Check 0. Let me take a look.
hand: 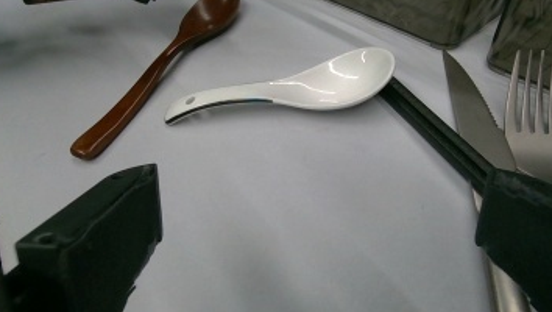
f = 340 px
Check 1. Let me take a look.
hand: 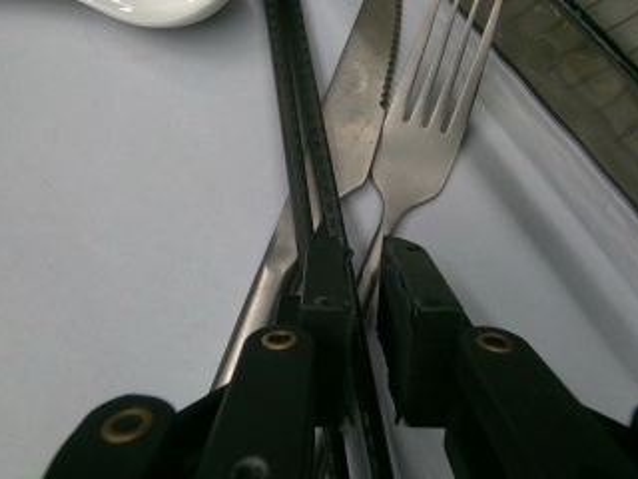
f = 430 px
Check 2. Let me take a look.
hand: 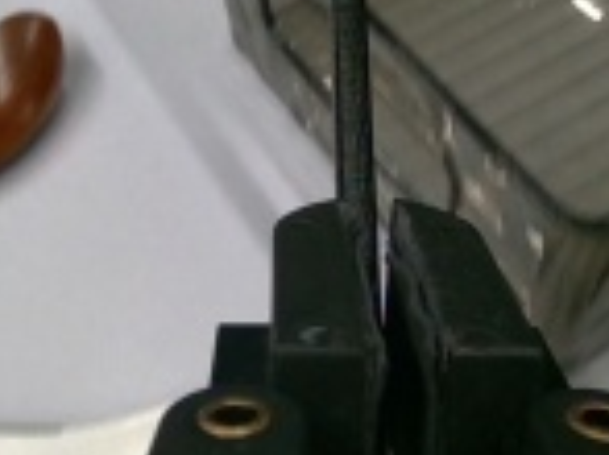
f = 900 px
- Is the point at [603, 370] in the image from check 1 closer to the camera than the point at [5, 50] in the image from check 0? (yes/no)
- Yes
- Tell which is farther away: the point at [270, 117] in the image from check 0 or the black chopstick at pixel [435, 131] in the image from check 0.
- The point at [270, 117] in the image from check 0
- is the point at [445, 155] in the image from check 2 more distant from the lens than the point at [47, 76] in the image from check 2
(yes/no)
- No
